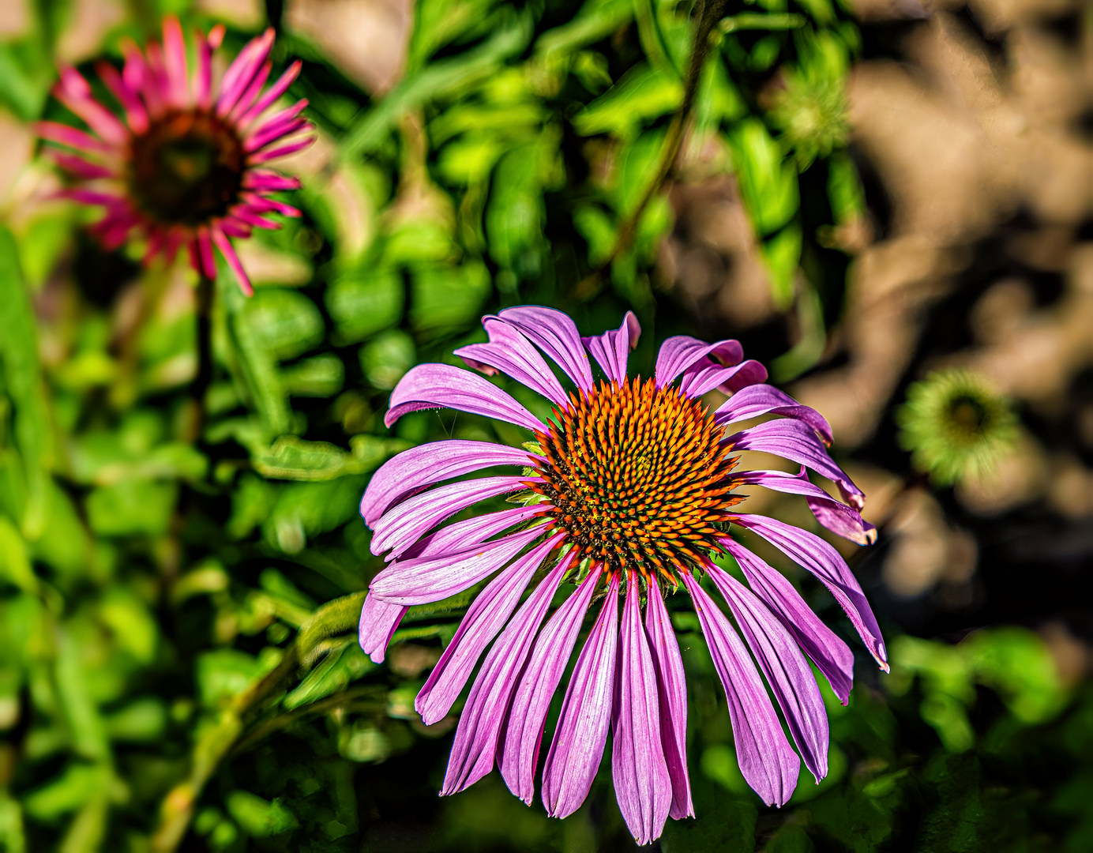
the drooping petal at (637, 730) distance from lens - 144 mm
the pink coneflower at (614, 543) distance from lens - 157 mm
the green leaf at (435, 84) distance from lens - 187 mm
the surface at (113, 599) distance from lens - 215 mm
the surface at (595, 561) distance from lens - 159 mm
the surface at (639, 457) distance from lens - 165 mm
